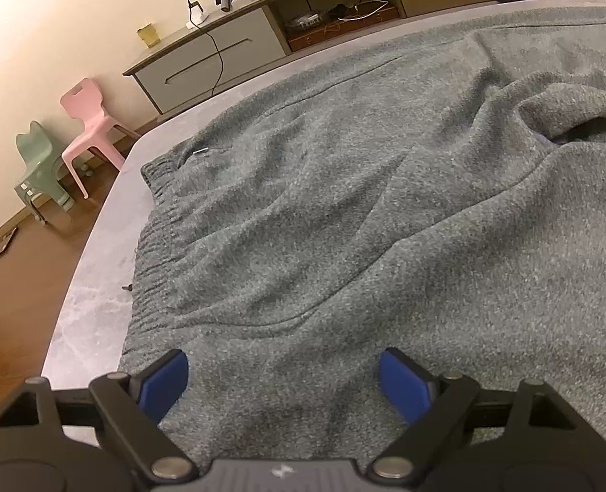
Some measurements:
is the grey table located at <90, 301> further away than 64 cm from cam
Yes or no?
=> no
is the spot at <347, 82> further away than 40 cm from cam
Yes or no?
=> no
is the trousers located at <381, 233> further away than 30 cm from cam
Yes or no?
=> no
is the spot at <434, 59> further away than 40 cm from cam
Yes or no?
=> no
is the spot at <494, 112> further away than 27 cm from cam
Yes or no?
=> no
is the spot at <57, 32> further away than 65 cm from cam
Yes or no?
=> yes
